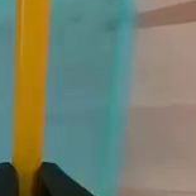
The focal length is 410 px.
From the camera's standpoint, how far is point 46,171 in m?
0.099

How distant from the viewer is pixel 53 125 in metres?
0.260

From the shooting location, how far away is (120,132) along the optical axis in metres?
0.249

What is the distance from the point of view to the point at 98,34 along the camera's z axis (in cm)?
25.4

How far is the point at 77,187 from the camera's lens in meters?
0.091

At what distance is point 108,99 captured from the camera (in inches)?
9.90

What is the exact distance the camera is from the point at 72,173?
25.6cm

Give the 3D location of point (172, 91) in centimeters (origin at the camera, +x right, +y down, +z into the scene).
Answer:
(3.8, -0.3, 24.3)

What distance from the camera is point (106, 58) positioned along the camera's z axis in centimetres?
25.2

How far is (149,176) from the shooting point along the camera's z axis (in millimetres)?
244
